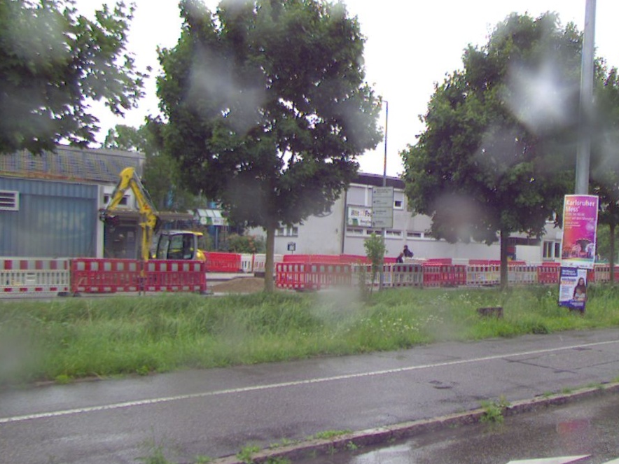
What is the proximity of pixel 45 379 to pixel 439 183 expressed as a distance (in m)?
19.2

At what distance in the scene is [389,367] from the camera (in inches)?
344

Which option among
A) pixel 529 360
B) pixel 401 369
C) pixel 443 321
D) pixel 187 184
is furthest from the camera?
pixel 187 184

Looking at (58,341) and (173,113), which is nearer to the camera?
(58,341)

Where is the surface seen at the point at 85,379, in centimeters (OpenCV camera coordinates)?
(-246, 158, 783)

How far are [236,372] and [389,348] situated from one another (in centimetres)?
302

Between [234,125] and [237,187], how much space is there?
1747mm

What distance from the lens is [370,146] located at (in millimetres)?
19983

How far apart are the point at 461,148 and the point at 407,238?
23756mm

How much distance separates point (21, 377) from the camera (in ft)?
24.8

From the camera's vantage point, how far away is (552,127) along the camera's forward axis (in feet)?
76.6

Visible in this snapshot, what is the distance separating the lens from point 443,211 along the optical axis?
24948mm

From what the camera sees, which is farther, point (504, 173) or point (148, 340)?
point (504, 173)

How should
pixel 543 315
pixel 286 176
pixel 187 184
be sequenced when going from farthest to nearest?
pixel 187 184, pixel 286 176, pixel 543 315

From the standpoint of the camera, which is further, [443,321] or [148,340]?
[443,321]

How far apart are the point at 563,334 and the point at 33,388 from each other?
9.24m

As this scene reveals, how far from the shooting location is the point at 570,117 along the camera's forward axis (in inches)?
967

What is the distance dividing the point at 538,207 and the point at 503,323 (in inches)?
500

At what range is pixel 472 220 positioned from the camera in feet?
82.9

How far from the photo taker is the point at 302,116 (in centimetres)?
1882

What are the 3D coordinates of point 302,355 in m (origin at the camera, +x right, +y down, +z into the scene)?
(-0.10, 1.65, 9.62)

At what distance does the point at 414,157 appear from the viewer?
2534 cm

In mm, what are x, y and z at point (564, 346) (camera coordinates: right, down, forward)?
(4138, 1791, 10934)
